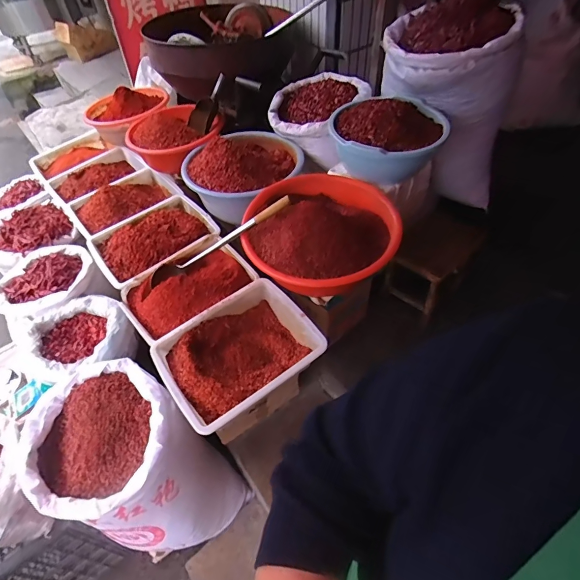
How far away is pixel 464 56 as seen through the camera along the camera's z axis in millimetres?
1036

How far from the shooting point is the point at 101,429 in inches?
36.43

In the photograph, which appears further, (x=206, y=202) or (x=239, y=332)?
(x=206, y=202)

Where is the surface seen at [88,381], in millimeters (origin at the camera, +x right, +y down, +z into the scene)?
(-556, 253, 1040)

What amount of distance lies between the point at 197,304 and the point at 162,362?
197 mm

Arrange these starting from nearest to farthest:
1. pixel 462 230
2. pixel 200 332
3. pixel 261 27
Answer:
pixel 200 332, pixel 462 230, pixel 261 27

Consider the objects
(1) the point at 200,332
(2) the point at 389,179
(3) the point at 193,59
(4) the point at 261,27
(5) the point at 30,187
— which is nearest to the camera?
(1) the point at 200,332

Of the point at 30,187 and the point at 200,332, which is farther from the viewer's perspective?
the point at 30,187

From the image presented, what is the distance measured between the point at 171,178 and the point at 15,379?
949 millimetres

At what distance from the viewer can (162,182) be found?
5.128ft

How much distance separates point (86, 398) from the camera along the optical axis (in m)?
0.977

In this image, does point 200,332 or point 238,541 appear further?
point 238,541

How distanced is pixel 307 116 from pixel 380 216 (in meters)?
0.517

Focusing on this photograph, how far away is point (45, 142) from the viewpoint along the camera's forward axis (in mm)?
2358

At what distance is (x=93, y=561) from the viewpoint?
1202mm

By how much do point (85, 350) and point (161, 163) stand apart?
29.74 inches

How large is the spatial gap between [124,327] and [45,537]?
0.585m

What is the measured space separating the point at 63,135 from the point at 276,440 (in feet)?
7.634

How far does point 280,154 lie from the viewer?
1.466m

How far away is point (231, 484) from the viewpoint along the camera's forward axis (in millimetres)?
1297

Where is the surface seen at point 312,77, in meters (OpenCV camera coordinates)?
(0.088, -0.831, 1.513)

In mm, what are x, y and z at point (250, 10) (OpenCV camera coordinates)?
(-186, -1312, 1796)

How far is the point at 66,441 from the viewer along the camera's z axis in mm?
982
